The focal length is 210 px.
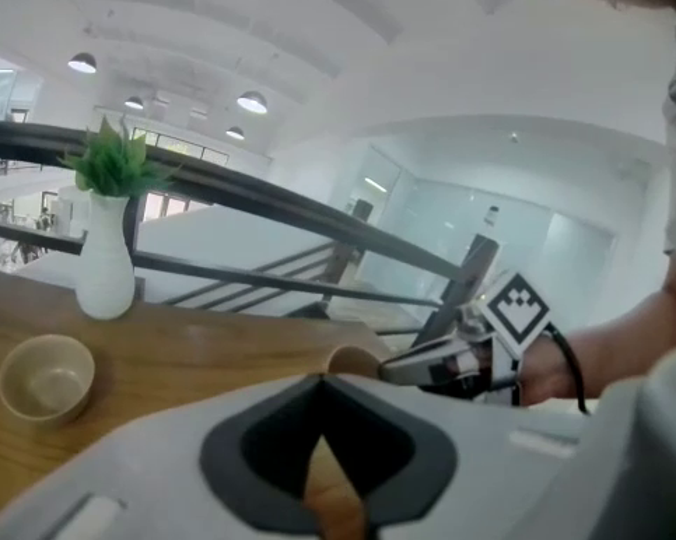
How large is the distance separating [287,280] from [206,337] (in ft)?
0.932

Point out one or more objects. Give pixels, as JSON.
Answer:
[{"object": "white vase", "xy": [107, 272]}]

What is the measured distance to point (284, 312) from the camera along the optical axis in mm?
2218

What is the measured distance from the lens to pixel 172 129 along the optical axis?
159.22 inches

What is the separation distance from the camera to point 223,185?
1.220 ft

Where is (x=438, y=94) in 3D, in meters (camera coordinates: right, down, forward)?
(0.951, -1.580, 1.512)

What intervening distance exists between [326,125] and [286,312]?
2.939 metres

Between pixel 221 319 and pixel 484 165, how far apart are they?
13.117ft

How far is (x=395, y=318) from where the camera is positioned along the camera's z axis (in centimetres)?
318.6

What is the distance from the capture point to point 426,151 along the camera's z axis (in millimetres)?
3647

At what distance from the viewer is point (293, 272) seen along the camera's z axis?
86.03 inches

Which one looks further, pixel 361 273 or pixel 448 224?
pixel 361 273

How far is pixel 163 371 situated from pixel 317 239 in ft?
6.904

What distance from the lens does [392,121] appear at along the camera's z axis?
76.19 inches

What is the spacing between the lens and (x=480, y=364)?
181mm

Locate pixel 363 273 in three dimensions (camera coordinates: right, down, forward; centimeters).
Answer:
(53.5, 7.3, 446.2)

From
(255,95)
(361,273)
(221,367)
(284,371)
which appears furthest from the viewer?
(361,273)

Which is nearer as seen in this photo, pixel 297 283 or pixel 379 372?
pixel 379 372
